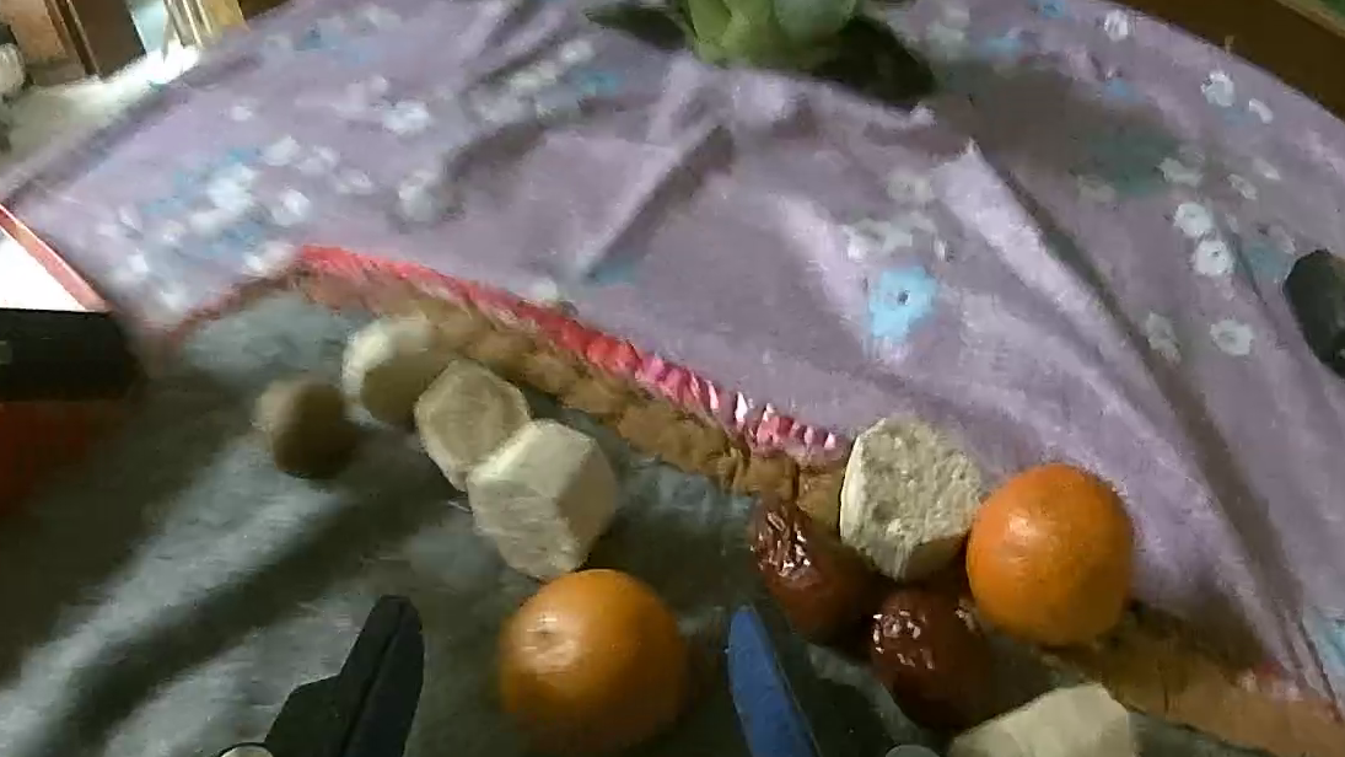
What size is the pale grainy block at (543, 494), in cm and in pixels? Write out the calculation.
Physical span ≈ 2.7 cm
Edge pixels: (502, 446), (590, 549)
Span in pixels = sqrt((590 - 502)^2 + (549 - 446)^2) = 135 px
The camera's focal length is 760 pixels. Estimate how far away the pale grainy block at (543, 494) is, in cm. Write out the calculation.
Depth = focal length * physical span / span in pixels = 760 * 2.7 / 135 = 15.2 cm
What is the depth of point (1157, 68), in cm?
30.3
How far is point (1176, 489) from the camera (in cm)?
13.0
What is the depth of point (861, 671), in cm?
13.4
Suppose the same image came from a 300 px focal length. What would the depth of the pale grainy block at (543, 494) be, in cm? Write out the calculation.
Depth = focal length * physical span / span in pixels = 300 * 2.7 / 135 = 6.0 cm
